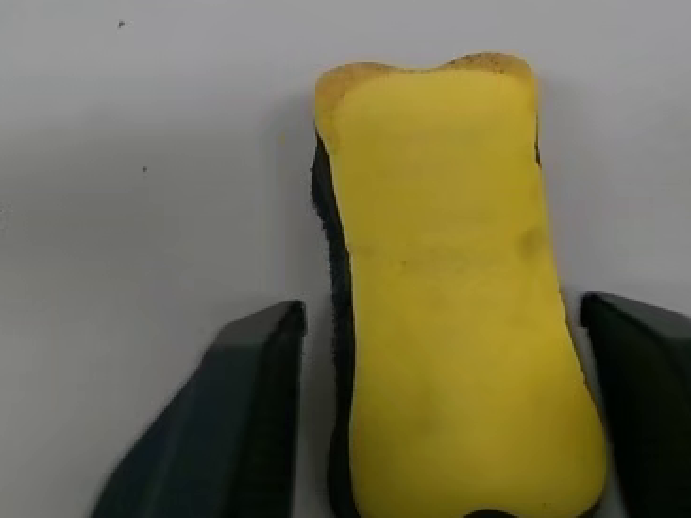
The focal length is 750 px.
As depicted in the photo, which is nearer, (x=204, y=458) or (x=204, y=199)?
(x=204, y=458)

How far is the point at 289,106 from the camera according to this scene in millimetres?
131

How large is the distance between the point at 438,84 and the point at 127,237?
5.6cm

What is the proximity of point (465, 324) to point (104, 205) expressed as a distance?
66mm

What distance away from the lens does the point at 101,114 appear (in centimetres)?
13.3

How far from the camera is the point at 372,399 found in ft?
0.307

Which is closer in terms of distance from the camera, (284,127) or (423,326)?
(423,326)

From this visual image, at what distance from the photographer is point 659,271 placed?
4.53 inches

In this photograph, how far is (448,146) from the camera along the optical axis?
103 millimetres

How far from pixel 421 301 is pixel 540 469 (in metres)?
0.025

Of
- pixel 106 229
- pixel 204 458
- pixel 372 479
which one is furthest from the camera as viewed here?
pixel 106 229

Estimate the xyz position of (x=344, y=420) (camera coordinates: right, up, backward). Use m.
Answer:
(0.000, -0.021, -0.099)

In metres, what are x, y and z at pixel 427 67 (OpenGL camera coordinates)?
(0.015, 0.034, -0.134)

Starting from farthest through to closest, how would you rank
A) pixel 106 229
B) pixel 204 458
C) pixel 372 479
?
pixel 106 229, pixel 372 479, pixel 204 458

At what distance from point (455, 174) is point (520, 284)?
1.7 cm

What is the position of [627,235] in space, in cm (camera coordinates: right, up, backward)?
(4.5, 0.4, -11.8)

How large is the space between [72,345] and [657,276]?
0.298 ft

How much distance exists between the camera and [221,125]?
5.15 inches

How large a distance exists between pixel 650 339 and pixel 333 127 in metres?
0.052

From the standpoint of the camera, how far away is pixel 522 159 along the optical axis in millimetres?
105

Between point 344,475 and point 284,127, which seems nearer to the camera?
point 344,475

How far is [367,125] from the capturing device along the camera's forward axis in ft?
0.345

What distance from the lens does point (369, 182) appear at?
103 millimetres
